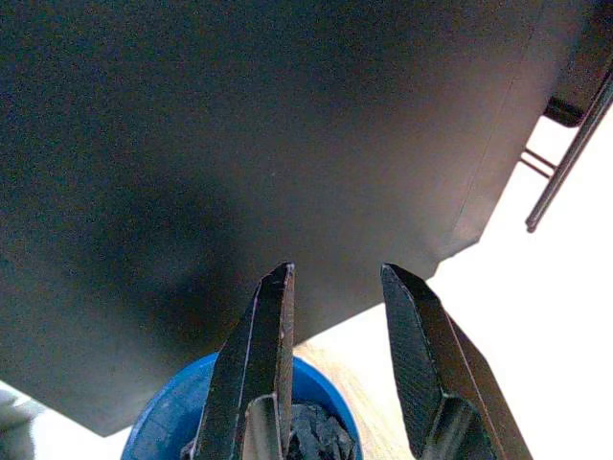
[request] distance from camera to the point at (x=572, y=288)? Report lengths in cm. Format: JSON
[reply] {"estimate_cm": 95.7}
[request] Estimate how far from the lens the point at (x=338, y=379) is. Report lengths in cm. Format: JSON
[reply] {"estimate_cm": 80.5}
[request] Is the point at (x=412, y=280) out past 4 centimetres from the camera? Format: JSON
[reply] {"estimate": true}
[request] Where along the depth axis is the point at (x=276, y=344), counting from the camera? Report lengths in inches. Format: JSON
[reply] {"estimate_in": 3.0}
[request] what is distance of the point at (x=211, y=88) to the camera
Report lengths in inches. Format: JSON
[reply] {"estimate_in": 14.5}
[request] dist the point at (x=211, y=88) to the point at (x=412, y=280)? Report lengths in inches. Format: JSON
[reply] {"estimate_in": 12.9}
